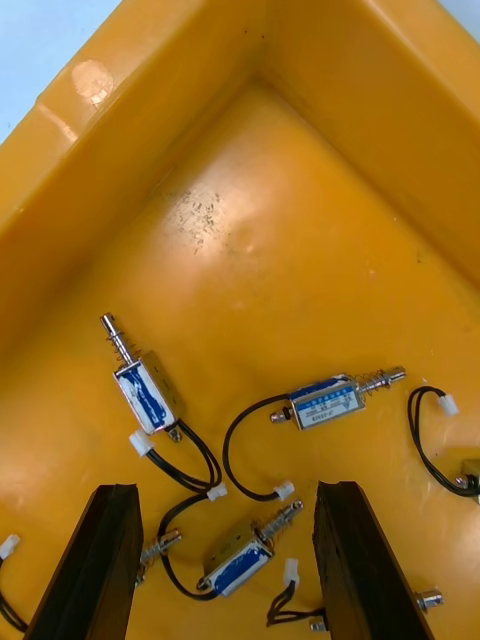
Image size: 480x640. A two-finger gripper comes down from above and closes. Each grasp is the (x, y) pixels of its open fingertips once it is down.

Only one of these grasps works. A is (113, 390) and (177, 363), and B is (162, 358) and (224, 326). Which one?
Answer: A

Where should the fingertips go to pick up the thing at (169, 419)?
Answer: [[100, 385], [176, 345]]

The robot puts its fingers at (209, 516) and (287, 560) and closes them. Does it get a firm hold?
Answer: Yes

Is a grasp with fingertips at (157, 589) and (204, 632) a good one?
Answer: No

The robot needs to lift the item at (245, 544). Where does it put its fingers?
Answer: [[212, 514], [288, 559]]

